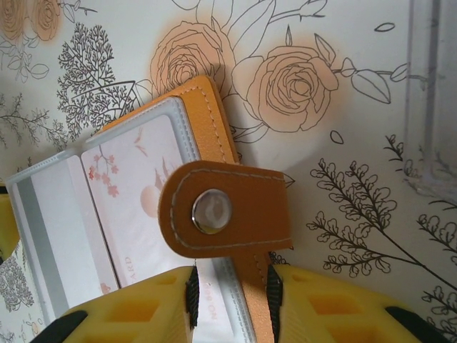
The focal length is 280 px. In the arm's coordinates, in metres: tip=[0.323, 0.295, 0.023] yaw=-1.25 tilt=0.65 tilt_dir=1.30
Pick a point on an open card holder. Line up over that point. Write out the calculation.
Open card holder: pixel (250, 207)
Where the gripper would land: (242, 270)
Gap right in the image ≈ 0.014 m
Gap up in the image ≈ 0.029 m
Image right, in the arm's axes = (cos(yaw), sin(yaw)) = (cos(-1.25), sin(-1.25)) = (0.315, -0.949)
Image up, in the arm's axes = (-sin(yaw), cos(yaw)) = (0.949, 0.315)
Move = gap right × image right + gap up × image up = 0.014 × (0.315, -0.949) + 0.029 × (0.949, 0.315) = (0.032, -0.004) m
Goal = tip + move = (0.323, 0.295) + (0.032, -0.004) = (0.355, 0.291) m
Distance to move = √(0.032² + (-0.004)²) = 0.032 m
Lined up before moving (within 0.02 m)? 0.032 ≥ 0.02, so no
